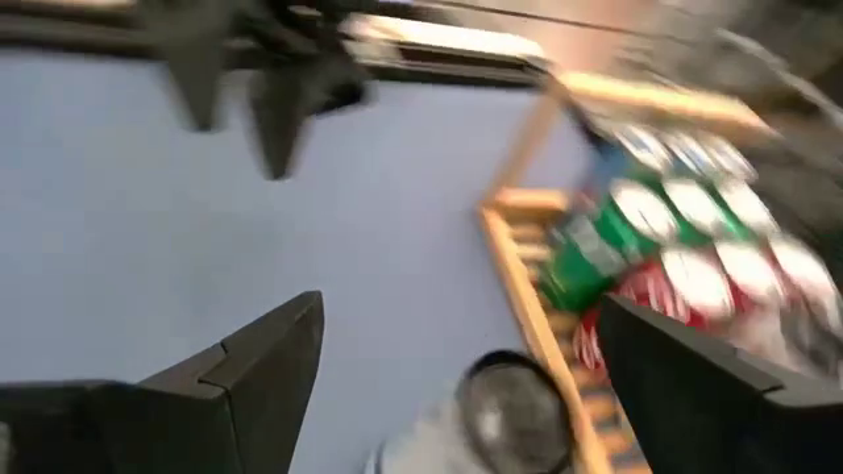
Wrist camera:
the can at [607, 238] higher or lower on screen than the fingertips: higher
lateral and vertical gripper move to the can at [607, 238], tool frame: right by 0.130 meters and down by 0.060 meters
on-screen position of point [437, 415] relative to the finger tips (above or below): below
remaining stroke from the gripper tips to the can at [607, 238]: 0.216 meters
